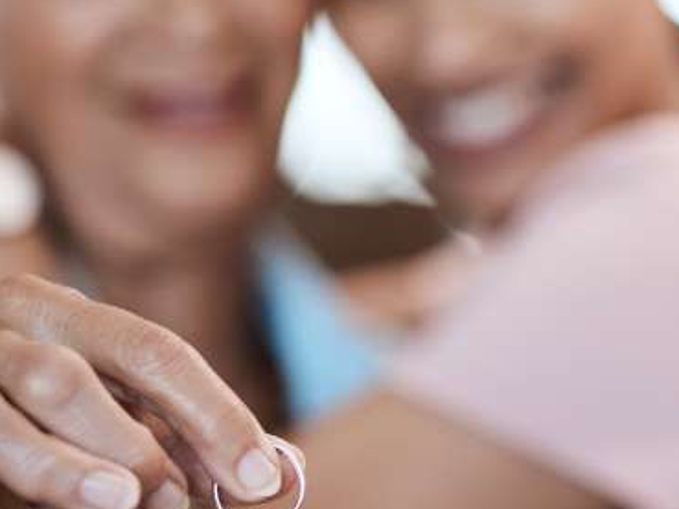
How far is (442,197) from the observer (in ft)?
3.63

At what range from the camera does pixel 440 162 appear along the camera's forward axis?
1.04 m

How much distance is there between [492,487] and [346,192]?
2.85 ft

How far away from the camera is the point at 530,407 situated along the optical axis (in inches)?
35.2

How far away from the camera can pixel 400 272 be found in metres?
1.68

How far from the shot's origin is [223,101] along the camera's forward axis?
934 mm

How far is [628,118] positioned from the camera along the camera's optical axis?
1.04 metres

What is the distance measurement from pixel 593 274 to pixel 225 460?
1.62 feet

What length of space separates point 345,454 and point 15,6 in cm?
23

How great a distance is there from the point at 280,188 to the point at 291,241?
0.26 feet

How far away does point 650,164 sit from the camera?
94cm

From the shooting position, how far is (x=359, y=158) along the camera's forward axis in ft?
4.99

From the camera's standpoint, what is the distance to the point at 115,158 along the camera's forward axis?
3.14 feet

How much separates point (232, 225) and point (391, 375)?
5.2 inches

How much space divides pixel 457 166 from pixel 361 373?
108mm

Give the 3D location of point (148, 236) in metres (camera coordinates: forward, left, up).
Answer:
(0.98, 0.08, 0.01)

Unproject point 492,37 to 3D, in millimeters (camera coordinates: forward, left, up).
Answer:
(990, -65, 93)

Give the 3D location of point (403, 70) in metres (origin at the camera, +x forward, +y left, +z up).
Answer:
(1.00, -0.03, 0.08)
